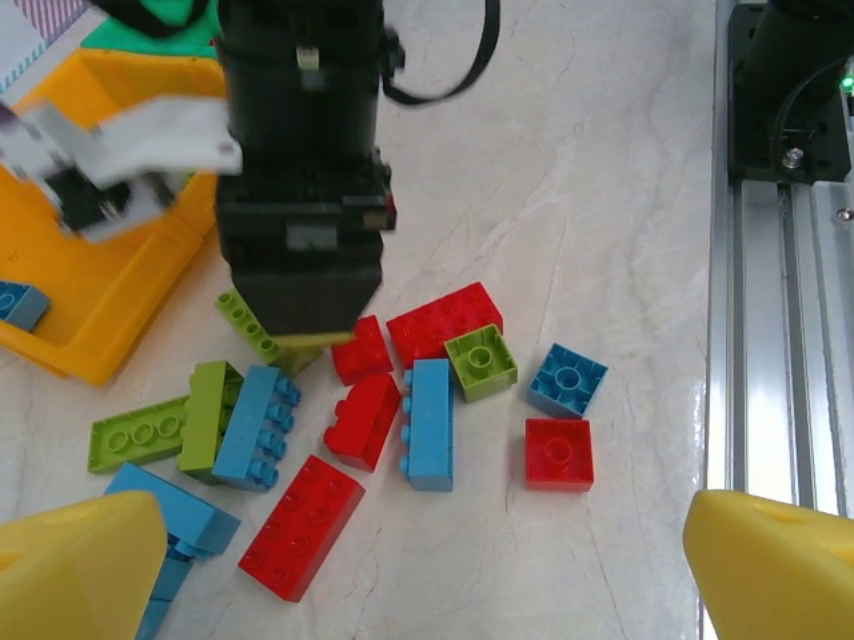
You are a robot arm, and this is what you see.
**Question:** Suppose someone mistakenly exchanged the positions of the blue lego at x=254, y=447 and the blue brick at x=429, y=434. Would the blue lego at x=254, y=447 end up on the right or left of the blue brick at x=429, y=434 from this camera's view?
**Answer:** right

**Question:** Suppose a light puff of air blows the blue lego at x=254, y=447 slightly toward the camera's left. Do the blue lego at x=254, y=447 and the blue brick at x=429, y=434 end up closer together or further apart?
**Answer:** further apart

